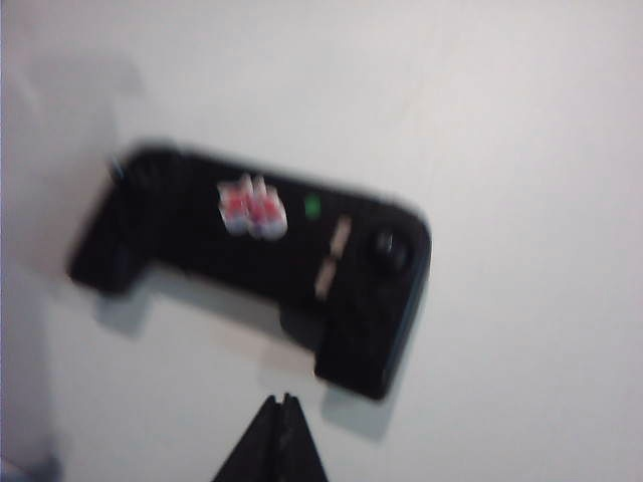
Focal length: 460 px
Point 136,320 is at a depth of 31.8 cm.
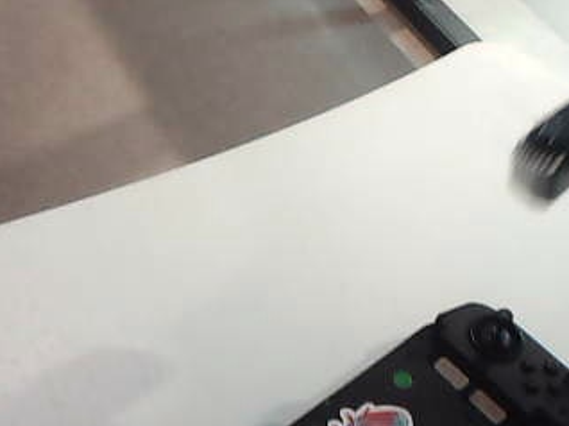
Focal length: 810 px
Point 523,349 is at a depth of 43.6 cm.
